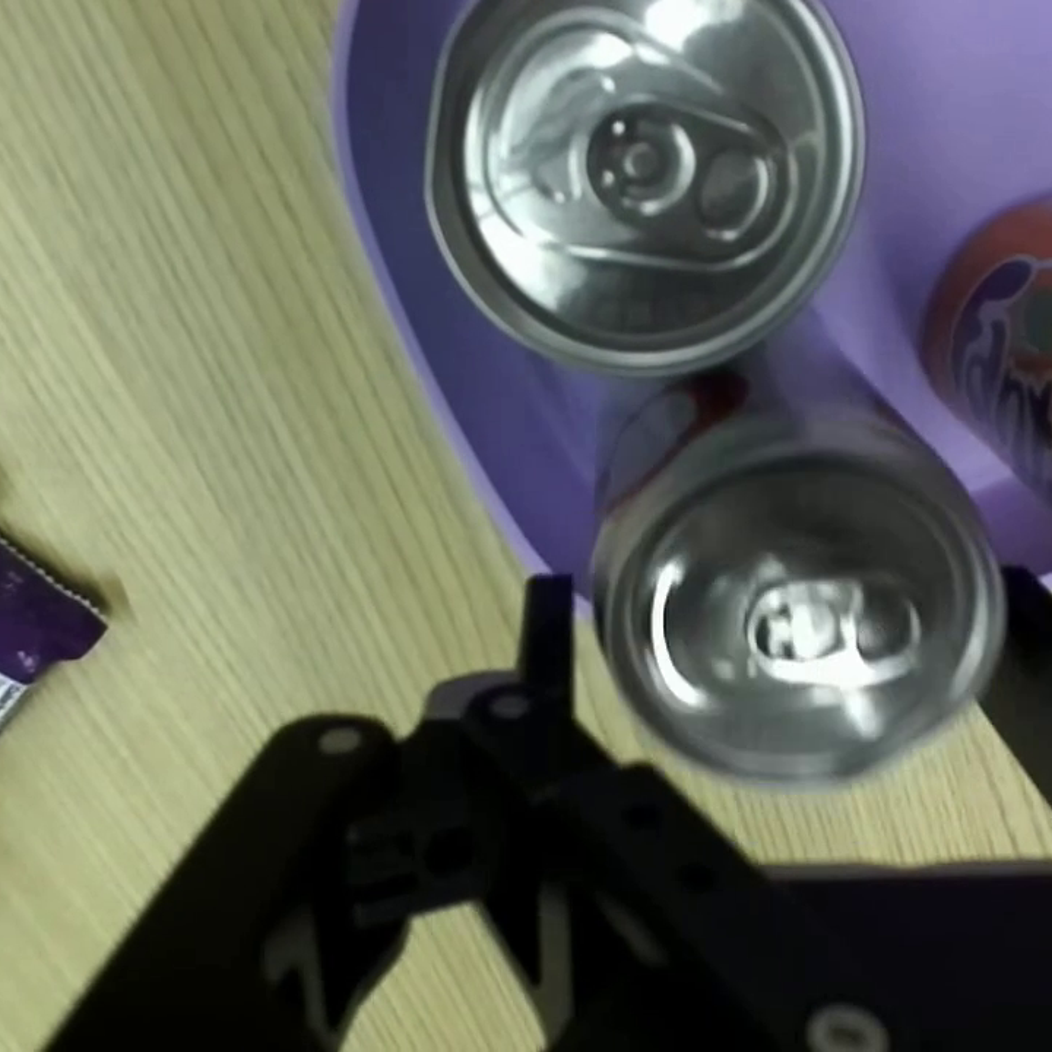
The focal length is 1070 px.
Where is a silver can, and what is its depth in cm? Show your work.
Location: (646, 126)
Edge pixels: (427, 187), (858, 187)
Size in the image = 858 - 427 = 431 px
True size ~ 5.5 cm
Distance = focal length * true size / size in the image = 1070 * 5.5 / 431 = 13.7 cm
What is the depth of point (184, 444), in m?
0.262
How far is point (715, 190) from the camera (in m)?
0.136
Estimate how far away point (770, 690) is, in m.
0.143
